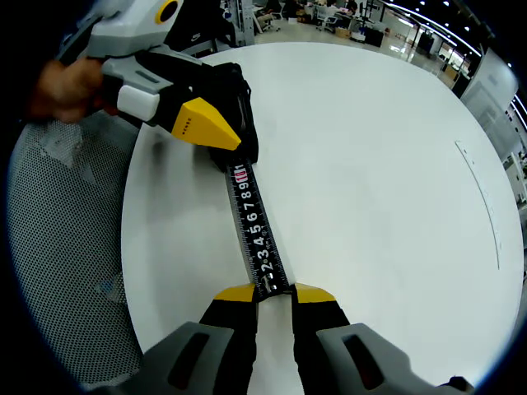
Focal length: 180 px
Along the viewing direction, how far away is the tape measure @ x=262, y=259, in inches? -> 4.8 in
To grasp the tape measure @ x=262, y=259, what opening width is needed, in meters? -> 0.024 m
